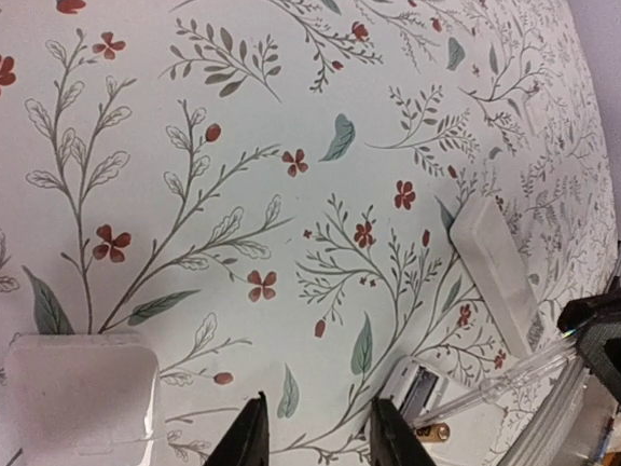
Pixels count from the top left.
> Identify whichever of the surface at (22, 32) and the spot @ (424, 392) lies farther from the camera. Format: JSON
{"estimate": "spot @ (424, 392)"}
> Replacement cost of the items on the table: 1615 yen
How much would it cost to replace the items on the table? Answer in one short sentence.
Replacing them would cost 1615 yen.
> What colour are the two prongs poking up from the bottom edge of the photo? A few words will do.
They are black.
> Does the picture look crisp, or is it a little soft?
The picture looks a little soft and grainy.
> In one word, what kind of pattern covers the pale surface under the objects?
Floral
